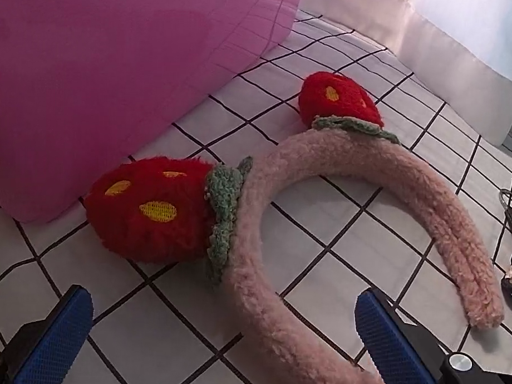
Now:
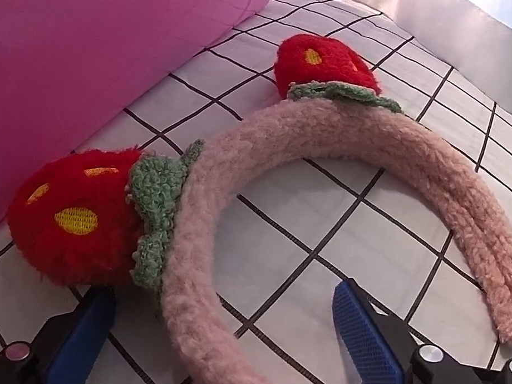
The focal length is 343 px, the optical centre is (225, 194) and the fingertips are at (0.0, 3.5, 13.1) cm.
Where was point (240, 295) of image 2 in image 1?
[272, 274]
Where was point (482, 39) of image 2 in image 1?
[473, 80]
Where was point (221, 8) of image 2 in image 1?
[251, 38]
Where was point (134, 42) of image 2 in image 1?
[187, 67]
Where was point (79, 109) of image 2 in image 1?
[136, 120]
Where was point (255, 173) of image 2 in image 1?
[285, 184]
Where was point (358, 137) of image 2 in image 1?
[364, 161]
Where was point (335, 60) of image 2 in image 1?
[350, 98]
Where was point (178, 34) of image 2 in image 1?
[216, 61]
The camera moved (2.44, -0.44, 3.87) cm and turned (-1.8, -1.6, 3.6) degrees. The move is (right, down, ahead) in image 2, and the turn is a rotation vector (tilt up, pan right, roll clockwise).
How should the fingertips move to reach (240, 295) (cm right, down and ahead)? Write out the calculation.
Match in image 1: (272, 274)
Lens distortion: small
Without the rotation = (272, 274) rotated by (1.8, 1.6, -3.6) degrees = (286, 260)
Shift in x = 286 - 240 = 46 px
Pixels from centre = 286 - 225 = 61 px
Depth = (focal length * move right - pixels from centre * move ahead) / shift = (343 * 2.44 - 61 * 3.87) / 46 = (836.92 - 236.07) / 46 = 600.85 / 46 = 13.1 cm
Right of the camera = (x - centre x) * depth / focal length = (240 - 225) * 13.1 / 343 = 0.6 cm
Down from the camera = (y - centre y) * depth / focal length = (295 - 194) * 13.1 / 343 = 3.9 cm
Offset = (right, down, depth) - fingertips = (0.6, 3.9, 13.1) - (0.0, 3.5, 13.1) = (0.6, 0.4, 0.0) cm
Between the fingers? yes
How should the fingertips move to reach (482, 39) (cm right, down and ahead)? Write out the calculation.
Match in image 1: (473, 80)
Lens distortion: too large to triangulate
Depth by eye: about 18.6 cm
Right of the camera: about 19.7 cm
Down from the camera: about -11.9 cm
Offset = (right, down, depth) - fingertips = (19.7, -11.9, 18.6) - (0.0, 3.5, 13.1) = (19.7, -15.4, 5.5) cm
Between the fingers? no
